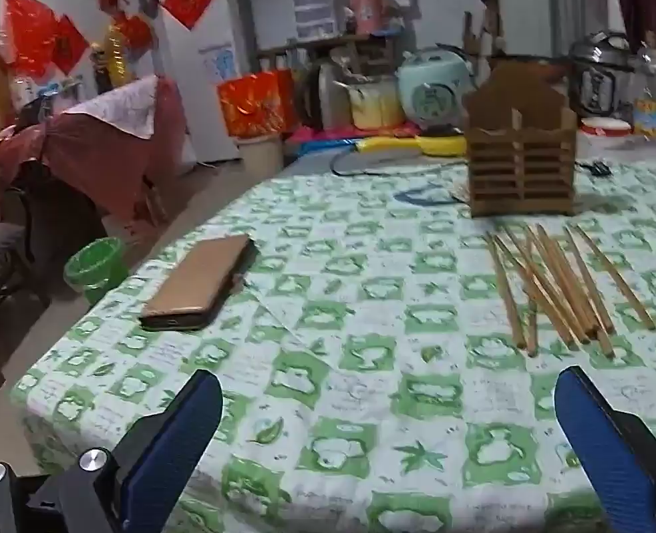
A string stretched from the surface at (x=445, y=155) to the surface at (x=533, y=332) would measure 63 centimetres.
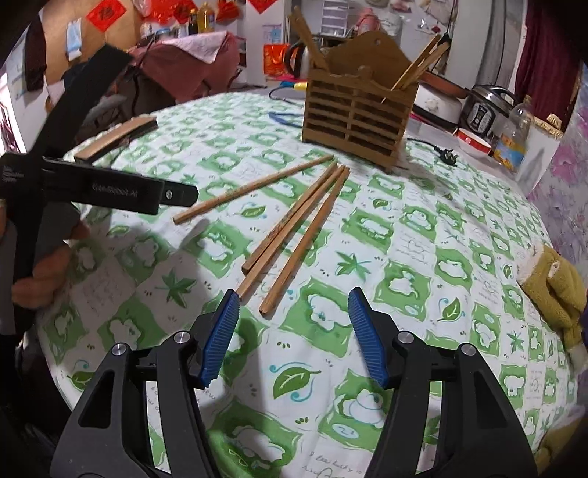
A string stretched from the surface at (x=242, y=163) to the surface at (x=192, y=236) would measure 12 centimetres.
